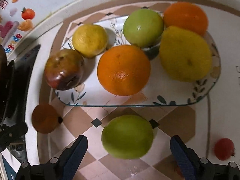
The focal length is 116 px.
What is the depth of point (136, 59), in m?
0.112
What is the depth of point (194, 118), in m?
0.138
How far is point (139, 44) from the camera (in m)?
0.138
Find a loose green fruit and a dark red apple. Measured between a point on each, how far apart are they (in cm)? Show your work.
Loose green fruit: at (127, 137), depth ≈ 10.8 cm
Dark red apple: at (64, 69), depth ≈ 12.9 cm
Offset across the image ≈ 11.3 cm
Depth offset = 12.9 − 10.8 = 2.1 cm
Total distance = √(offset across the image² + depth offset²) = √(11.3² + 2.1²) = 11.5 cm
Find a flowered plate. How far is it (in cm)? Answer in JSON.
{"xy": [129, 103], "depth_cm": 13.5}
